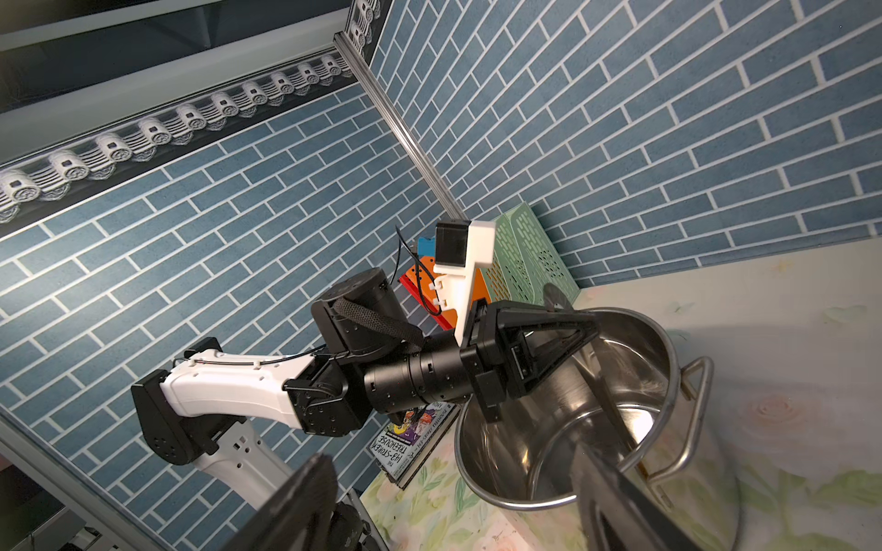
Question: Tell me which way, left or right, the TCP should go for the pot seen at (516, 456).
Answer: Right.

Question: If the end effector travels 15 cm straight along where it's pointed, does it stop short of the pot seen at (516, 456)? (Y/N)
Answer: Y.

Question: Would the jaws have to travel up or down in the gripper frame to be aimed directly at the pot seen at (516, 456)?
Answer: Down.

